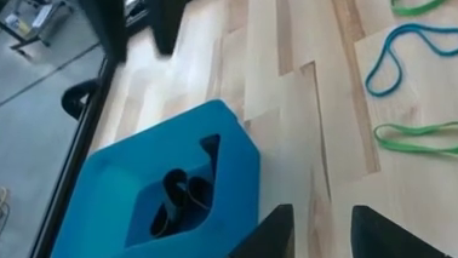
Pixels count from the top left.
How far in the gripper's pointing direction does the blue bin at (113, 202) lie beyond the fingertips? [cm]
Roughly 27.7 cm.

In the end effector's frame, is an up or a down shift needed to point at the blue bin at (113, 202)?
Down.

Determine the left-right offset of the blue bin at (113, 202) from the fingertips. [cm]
Left 19.8 cm.

